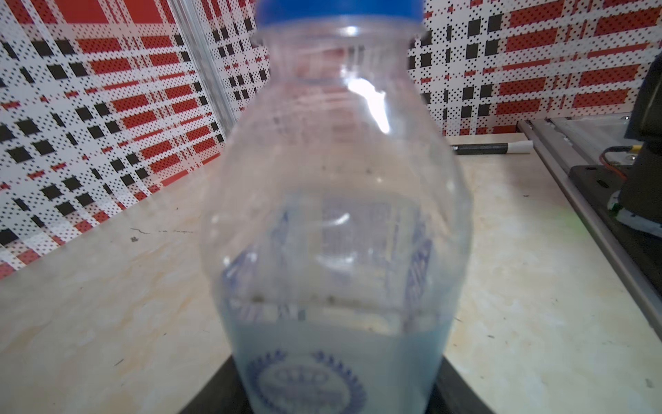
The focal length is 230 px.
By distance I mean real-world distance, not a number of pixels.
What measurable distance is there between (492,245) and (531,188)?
0.384 feet

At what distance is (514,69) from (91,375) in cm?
66.8

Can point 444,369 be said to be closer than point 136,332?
Yes

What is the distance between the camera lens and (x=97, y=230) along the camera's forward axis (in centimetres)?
41.2

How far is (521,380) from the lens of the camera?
0.134 meters

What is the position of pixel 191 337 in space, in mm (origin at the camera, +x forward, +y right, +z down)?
(201, -124, 107)

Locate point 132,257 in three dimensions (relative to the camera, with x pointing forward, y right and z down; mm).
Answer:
(322, -280, 69)

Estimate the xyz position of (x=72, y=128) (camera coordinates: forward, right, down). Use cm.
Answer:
(43.2, -48.7, -13.2)

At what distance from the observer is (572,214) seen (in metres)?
0.232

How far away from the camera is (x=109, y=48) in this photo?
46.5 cm

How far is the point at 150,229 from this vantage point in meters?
0.378

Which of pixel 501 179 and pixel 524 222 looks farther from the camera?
pixel 501 179

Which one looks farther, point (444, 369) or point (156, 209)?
point (156, 209)

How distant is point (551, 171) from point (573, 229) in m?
0.122

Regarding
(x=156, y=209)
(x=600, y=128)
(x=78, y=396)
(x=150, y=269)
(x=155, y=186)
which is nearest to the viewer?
(x=78, y=396)

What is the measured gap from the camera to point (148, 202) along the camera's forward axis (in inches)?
18.37

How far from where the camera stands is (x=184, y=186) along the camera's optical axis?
0.504m

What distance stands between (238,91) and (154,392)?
65.7 centimetres

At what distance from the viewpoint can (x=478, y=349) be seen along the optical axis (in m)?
0.151

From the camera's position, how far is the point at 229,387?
6.3cm

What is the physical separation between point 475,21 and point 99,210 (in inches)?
31.10

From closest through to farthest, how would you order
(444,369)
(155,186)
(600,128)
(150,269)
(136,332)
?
(444,369), (136,332), (150,269), (600,128), (155,186)

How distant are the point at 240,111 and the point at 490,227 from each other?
0.684 m
